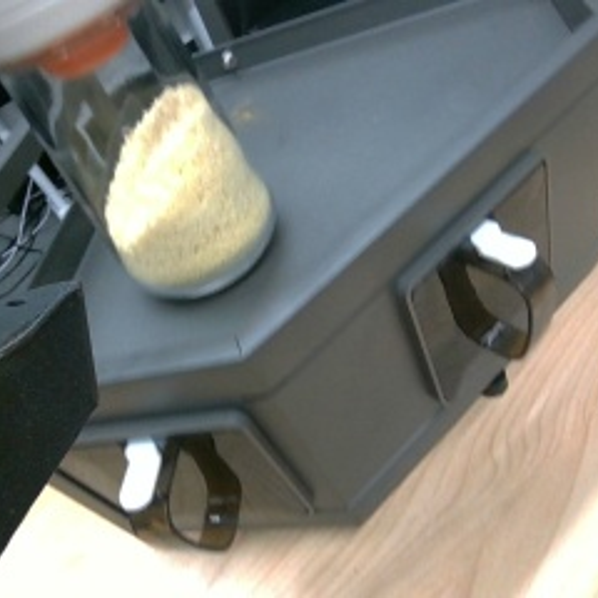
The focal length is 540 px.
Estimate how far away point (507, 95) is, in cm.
18.9
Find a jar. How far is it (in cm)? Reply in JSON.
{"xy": [88, 58], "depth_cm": 17.8}
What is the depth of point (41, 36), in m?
0.167
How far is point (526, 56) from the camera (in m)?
0.241
